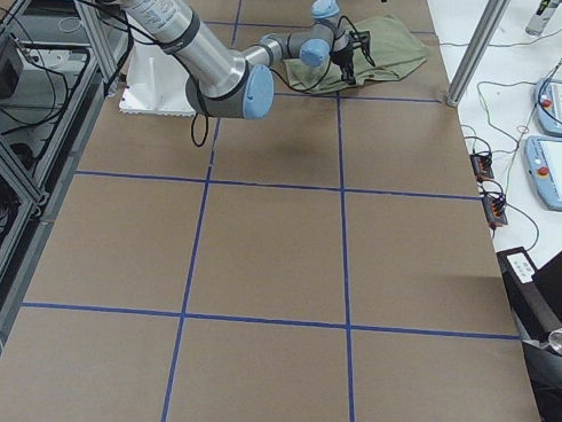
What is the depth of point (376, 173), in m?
1.266
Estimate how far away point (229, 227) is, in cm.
116.2
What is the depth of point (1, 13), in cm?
180.2
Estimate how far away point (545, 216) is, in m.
1.308
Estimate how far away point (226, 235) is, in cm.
115.1
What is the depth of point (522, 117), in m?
1.562
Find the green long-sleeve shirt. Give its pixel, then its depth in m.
(395, 51), 1.601 m
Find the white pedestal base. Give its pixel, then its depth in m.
(160, 87), 1.405 m
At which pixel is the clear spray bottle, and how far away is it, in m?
(546, 8), 1.764 m
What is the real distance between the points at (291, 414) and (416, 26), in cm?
151.8
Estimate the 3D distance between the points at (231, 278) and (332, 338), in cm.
28.7
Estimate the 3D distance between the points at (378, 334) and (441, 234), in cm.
34.3
